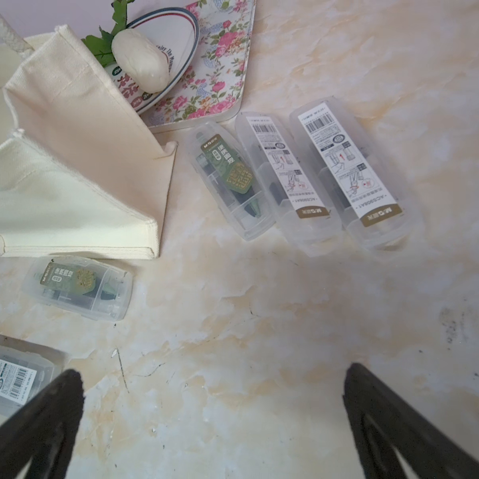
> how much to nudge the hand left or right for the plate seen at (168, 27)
2.6in to the left
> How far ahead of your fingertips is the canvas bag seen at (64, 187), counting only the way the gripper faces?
4.7in
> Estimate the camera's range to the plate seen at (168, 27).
14.7in
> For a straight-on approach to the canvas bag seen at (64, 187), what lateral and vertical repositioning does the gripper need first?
4.2in to the left; 1.1in up
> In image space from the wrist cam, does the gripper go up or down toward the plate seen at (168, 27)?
Up
